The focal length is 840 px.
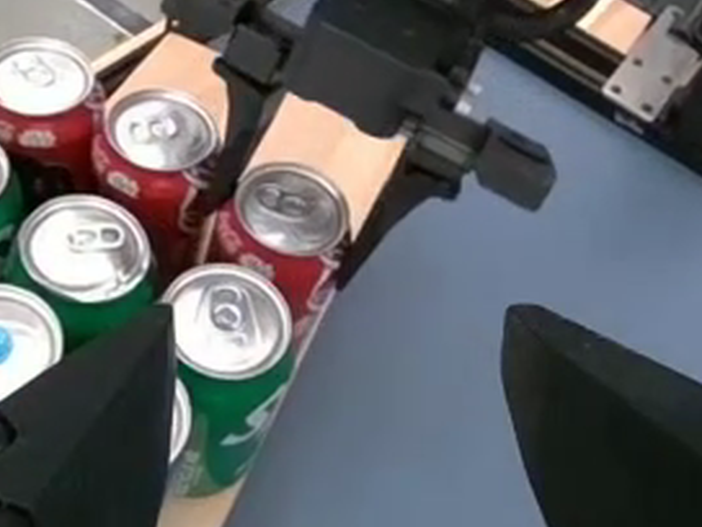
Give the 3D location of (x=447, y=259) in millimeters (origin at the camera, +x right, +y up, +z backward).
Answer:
(67, 4, -615)

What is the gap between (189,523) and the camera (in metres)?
0.417

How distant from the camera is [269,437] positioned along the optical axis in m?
0.503

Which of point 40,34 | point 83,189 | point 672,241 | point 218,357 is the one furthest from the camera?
point 40,34

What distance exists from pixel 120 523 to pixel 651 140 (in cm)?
73.4

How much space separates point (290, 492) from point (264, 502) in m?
0.017

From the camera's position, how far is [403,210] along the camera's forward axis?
0.374m

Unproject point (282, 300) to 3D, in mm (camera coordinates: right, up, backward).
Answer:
(-30, -16, -359)

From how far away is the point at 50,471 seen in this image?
2.47 inches

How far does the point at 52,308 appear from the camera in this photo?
32.9cm

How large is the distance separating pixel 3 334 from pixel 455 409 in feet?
1.050

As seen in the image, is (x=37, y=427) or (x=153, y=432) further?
(x=153, y=432)

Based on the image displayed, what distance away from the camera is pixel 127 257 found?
1.137ft

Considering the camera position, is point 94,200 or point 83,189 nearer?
point 94,200

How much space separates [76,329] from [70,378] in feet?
0.872

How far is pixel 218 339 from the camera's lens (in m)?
0.341

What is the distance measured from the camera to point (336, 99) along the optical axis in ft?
1.113

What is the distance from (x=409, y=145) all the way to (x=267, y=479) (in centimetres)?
23.1

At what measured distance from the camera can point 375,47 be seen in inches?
12.73

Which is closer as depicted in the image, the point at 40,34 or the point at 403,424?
the point at 403,424

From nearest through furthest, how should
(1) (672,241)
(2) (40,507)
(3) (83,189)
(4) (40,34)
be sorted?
(2) (40,507) < (3) (83,189) < (1) (672,241) < (4) (40,34)

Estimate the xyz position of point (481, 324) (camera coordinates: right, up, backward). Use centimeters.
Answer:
(8.7, -4.1, -59.2)

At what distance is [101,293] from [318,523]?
8.52 inches
